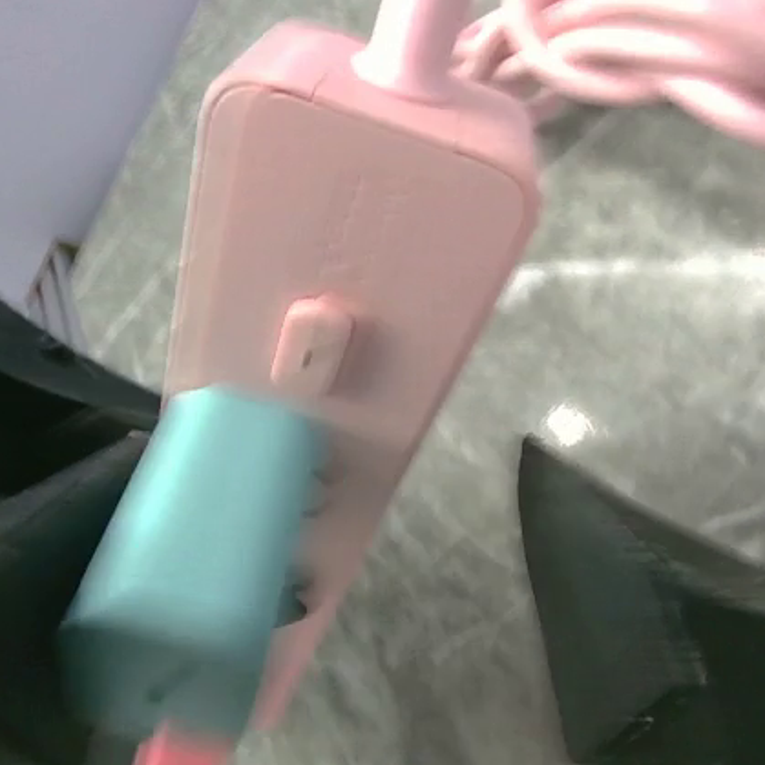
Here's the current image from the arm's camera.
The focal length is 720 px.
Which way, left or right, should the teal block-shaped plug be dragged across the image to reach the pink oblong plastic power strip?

right

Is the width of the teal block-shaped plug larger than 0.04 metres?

no

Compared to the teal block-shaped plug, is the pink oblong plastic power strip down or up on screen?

up

